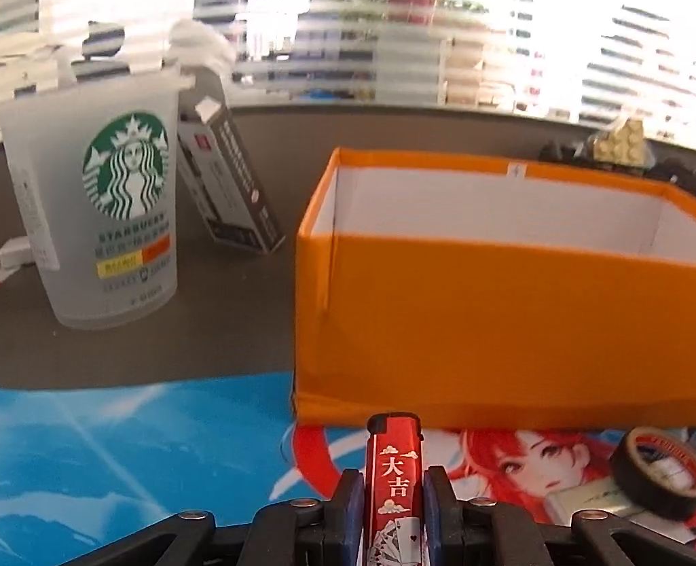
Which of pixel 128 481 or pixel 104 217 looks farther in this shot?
pixel 104 217

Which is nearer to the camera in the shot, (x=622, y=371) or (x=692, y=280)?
(x=692, y=280)

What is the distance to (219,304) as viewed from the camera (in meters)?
0.383

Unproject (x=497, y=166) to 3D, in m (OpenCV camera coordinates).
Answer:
(0.115, -0.094, 0.380)

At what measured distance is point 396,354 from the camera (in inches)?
9.00

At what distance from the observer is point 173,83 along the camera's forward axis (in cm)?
31.9

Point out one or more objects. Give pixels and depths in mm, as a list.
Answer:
- orange box (540, 323): 215 mm
- mat (79, 452): 231 mm
- red lighter (393, 516): 121 mm

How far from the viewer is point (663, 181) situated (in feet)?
1.553

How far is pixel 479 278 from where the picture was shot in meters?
0.209

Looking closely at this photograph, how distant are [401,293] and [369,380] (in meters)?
0.048

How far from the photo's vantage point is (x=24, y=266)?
0.465 m

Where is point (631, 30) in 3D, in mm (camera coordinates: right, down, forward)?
(304, -298, 454)

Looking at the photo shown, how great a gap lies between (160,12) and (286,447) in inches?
16.83

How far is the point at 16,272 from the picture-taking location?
1.483 feet

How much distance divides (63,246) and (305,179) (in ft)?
0.836

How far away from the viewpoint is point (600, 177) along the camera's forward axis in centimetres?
37.6

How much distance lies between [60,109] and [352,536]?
0.299 metres

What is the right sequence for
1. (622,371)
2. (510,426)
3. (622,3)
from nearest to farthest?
(622,371) < (510,426) < (622,3)
